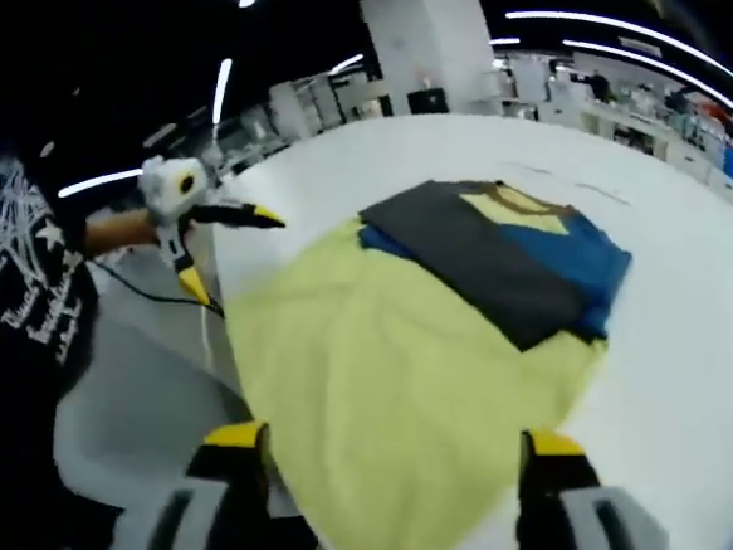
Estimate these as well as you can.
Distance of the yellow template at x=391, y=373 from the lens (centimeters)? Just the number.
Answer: 19.0
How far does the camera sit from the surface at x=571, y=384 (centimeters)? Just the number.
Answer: 13.2
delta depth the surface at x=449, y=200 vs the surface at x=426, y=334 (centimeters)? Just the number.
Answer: 15.3
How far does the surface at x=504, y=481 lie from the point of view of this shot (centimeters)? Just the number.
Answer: 10.4
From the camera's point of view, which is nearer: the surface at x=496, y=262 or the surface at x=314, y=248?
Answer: surface at x=496, y=262
